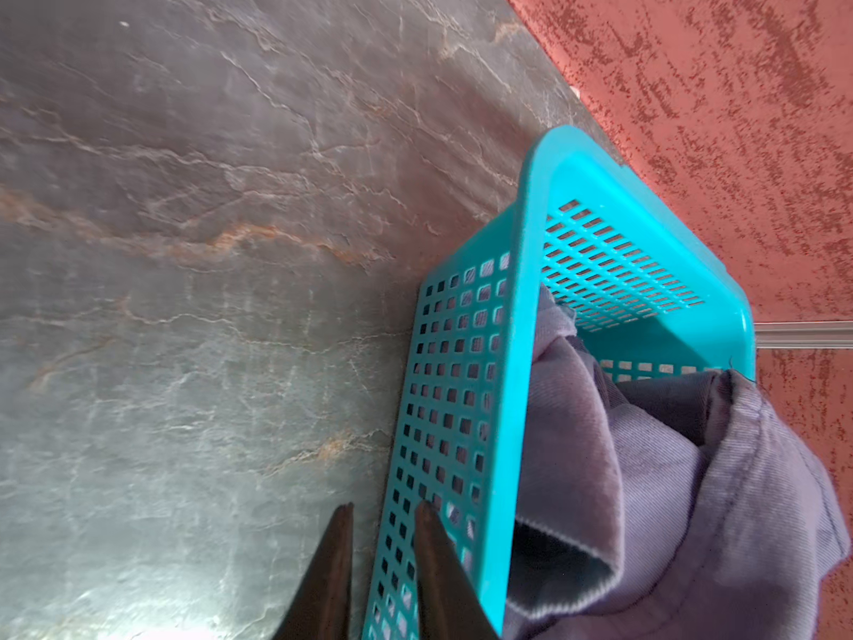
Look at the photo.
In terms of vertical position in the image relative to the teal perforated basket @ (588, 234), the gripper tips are further down.
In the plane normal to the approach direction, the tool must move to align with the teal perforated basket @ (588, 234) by 109 millimeters right and 38 millimeters up.
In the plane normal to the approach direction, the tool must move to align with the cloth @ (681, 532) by 144 millimeters right and 78 millimeters down.
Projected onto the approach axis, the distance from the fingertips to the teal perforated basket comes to 127 millimeters.
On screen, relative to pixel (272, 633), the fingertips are higher.
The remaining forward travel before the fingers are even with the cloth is 49 millimeters.
